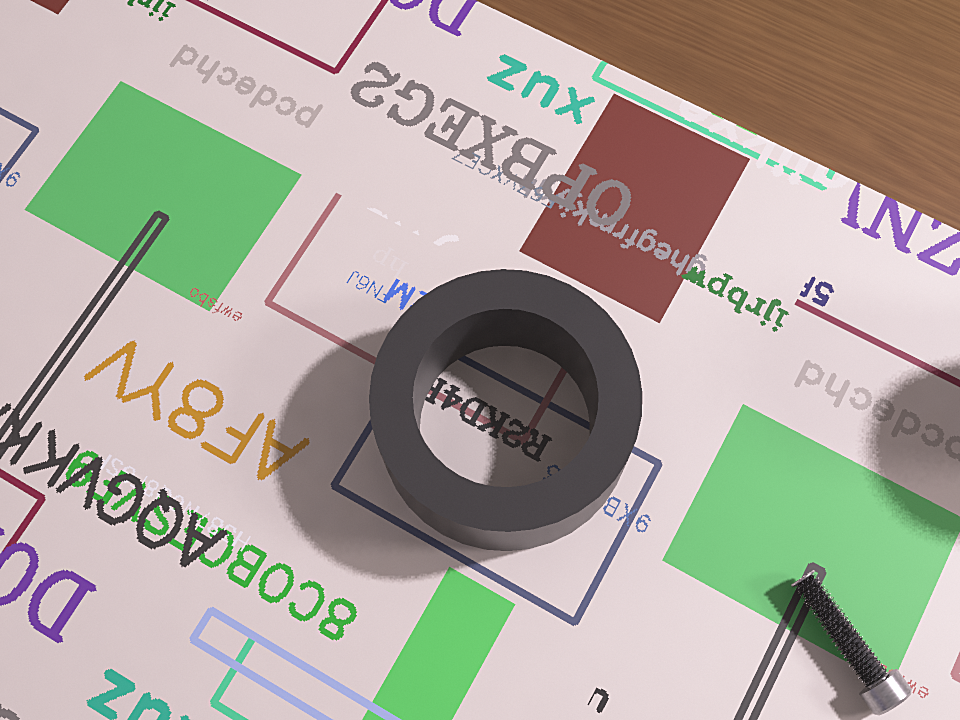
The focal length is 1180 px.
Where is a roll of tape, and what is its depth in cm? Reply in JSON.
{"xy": [525, 324], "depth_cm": 51.0}
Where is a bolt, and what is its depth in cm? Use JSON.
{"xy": [855, 649], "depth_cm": 48.3}
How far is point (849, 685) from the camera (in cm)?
49.2
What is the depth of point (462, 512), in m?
0.47
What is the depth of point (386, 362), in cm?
48.8
